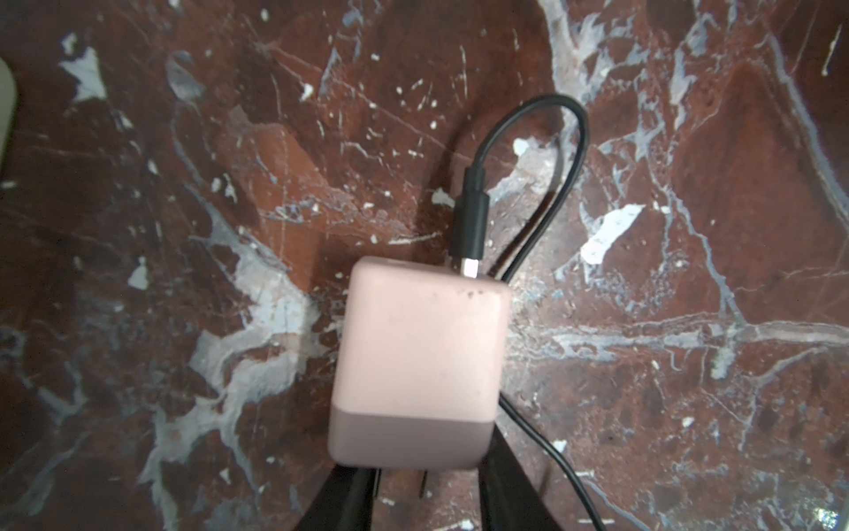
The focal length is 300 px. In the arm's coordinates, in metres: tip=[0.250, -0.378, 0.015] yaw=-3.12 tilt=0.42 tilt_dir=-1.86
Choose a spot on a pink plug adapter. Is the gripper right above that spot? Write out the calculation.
Pink plug adapter: at (381, 430)
Where the gripper would land: (420, 424)
Gap right in the image ≈ -0.013 m
Gap up in the image ≈ 0.016 m (measured in the arm's xy plane; from this camera angle, the point appears below the landing spot)
Image right, in the arm's axes = (cos(yaw), sin(yaw)) = (cos(-3.12), sin(-3.12)) = (-1.000, -0.022)
Image up, in the arm's axes = (-sin(yaw), cos(yaw)) = (0.022, -1.000)
Move = gap right × image right + gap up × image up = -0.013 × (-1.000, -0.022) + 0.016 × (0.022, -1.000) = (0.013, -0.016) m
New position = tip + move = (0.250, -0.378) + (0.013, -0.016) = (0.263, -0.394) m
Distance to move = √(0.013² + (-0.016)²) = 0.021 m
Lined up (within 0.02 m)? 0.021 ≥ 0.02, so no
